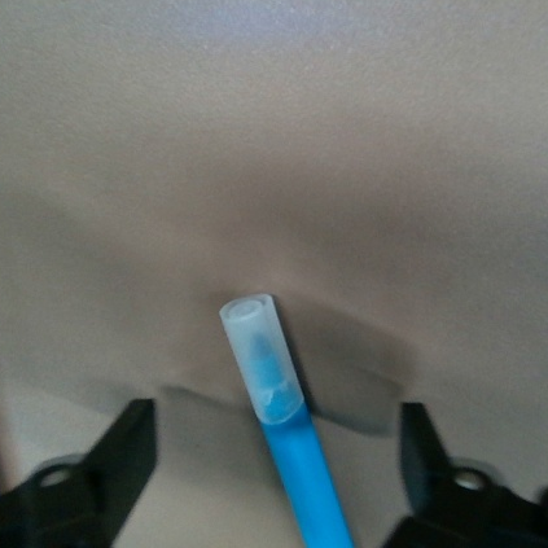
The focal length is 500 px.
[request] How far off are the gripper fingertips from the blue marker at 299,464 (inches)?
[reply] 0.7 inches
